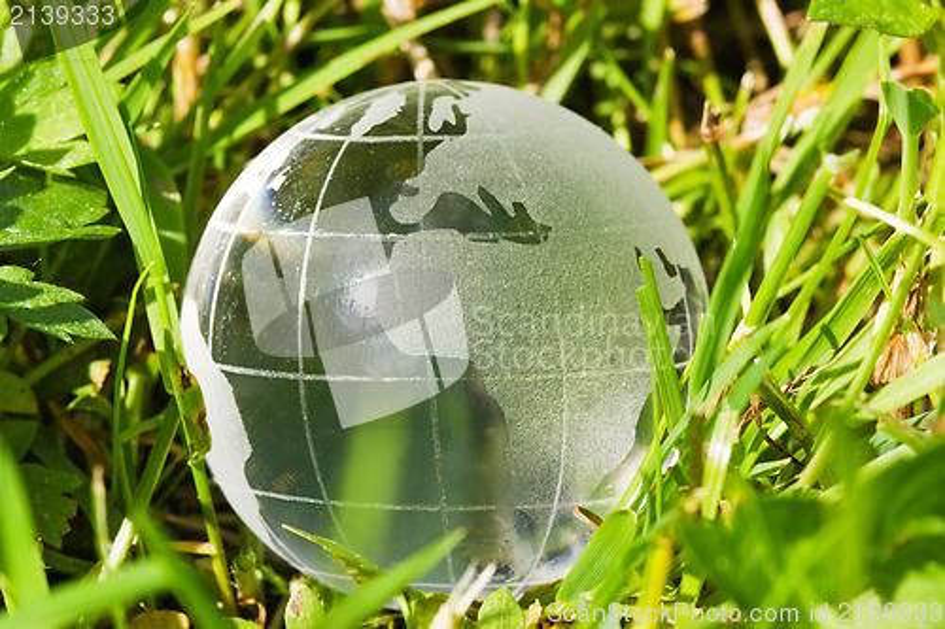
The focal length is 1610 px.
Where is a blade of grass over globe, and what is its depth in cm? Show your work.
Position in the image: (384, 582)
Edges: (318, 626), (463, 533)
Span in pixels = √((463 − 318)² + (626 − 533)²) = 172 px
True span ≈ 1.6 cm
Distance = focal length × true span ÷ span in pixels = 1610 × 1.6 ÷ 172 = 15.0 cm
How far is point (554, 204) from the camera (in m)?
0.195
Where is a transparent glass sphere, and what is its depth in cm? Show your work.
Position in the image: (433, 331)
Edges: (263, 539), (596, 127)
Span in pixels = √((596 − 263)² + (539 − 127)²) = 530 px
True span ≈ 6.4 cm
Distance = focal length × true span ÷ span in pixels = 1610 × 6.4 ÷ 530 = 19.4 cm
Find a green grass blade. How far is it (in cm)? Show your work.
Position in the image: (749, 221)
Edges: (696, 388), (813, 25)
Span in pixels = √((813 − 696)² + (388 − 25)²) = 381 px
True span ≈ 4.5 cm
Distance = focal length × true span ÷ span in pixels = 1610 × 4.5 ÷ 381 = 19.0 cm
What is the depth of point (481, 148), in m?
0.199
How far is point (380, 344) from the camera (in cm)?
18.9
